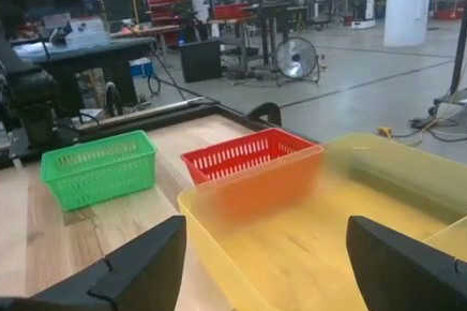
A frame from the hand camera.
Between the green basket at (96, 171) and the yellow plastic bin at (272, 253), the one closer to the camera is the yellow plastic bin.
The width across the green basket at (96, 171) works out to 14 cm.
